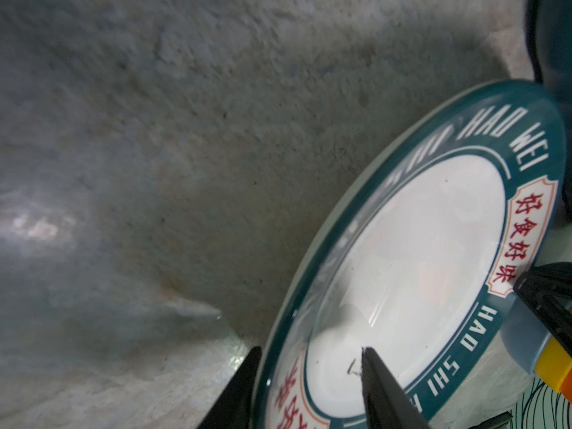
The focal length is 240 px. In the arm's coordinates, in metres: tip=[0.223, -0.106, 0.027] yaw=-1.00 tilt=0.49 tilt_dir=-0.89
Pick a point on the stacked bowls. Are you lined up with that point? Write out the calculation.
Stacked bowls: at (569, 374)
Going straight down, the gripper lands at: (306, 351)
Offset right in the image ≈ 0.220 m
Offset up in the image ≈ -0.104 m
Image right, in the arm's axes = (cos(yaw), sin(yaw)) = (cos(-1.00), sin(-1.00)) = (0.540, -0.841)
Image up, in the arm's axes = (-sin(yaw), cos(yaw)) = (0.841, 0.540)
Move = offset right * image right + offset up * image up = 0.220 * (0.540, -0.841) + (-0.104) * (0.841, 0.540) = (0.031, -0.241) m
Target = tip + move = (0.223, -0.106) + (0.031, -0.241) = (0.254, -0.347) m
Distance to move = sqrt(0.031^2 + (-0.241)^2) = 0.243 m
Lined up (within 0.02 m)? 0.243 >= 0.02, so no
